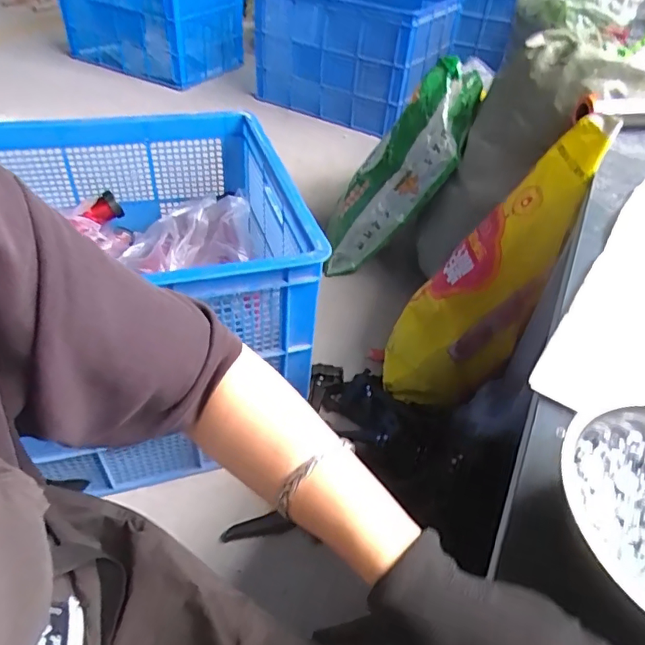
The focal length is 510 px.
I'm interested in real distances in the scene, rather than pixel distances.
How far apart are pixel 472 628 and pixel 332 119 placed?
210.3 centimetres

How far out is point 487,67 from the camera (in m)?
2.20

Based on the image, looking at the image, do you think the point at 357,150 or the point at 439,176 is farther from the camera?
the point at 357,150

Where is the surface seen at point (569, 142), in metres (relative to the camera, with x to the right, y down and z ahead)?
(0.426, -0.310, 0.880)

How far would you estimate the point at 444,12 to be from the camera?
169.2cm

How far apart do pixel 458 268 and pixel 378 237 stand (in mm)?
381

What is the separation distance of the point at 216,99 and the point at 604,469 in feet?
7.63

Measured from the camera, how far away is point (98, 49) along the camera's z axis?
2.26 meters

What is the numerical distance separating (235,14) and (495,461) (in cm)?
194.3

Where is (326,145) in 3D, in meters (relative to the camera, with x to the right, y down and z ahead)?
(0.017, -0.698, 2.009)

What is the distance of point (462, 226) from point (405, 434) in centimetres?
53.0

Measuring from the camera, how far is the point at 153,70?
2278 mm

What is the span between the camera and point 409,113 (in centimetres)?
122.8

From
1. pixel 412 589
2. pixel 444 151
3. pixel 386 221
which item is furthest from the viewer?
pixel 386 221

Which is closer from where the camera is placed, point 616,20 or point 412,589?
point 412,589

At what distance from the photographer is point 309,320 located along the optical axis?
833 millimetres

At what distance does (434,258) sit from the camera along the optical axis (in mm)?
1318

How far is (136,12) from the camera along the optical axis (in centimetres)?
204.1

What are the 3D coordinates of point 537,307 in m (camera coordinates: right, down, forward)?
(0.388, -0.027, 0.918)

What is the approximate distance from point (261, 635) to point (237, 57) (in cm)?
223.0

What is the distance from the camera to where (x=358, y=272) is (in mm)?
1521

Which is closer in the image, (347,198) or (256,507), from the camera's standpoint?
(256,507)

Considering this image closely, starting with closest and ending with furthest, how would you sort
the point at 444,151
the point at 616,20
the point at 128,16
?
the point at 444,151, the point at 616,20, the point at 128,16
